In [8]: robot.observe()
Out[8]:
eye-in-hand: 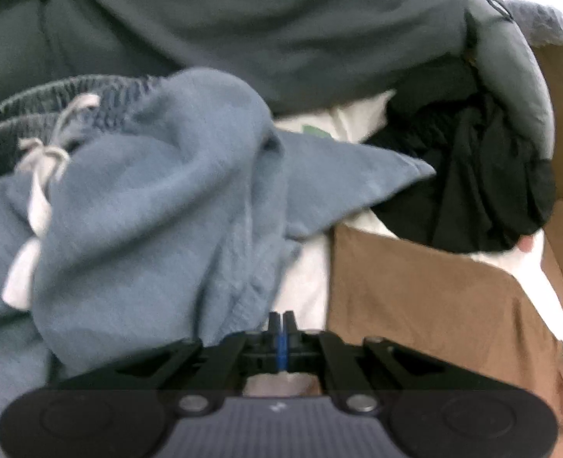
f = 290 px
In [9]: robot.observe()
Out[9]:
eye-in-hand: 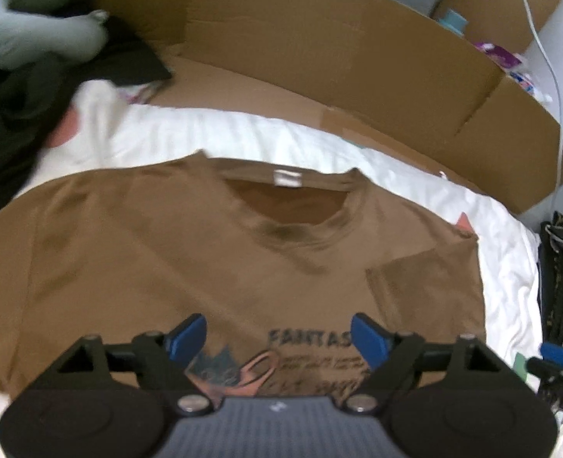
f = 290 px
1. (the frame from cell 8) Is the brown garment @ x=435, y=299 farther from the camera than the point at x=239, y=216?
Yep
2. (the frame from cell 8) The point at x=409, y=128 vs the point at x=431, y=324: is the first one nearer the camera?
Nope
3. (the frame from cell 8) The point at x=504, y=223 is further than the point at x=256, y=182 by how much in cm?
6.5 centimetres
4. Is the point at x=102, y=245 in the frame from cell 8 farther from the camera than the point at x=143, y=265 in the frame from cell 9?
Nope
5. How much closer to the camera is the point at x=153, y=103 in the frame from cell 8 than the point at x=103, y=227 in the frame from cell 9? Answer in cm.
11.3 centimetres
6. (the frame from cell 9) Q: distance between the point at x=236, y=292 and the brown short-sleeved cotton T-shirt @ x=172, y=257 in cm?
6.9 centimetres
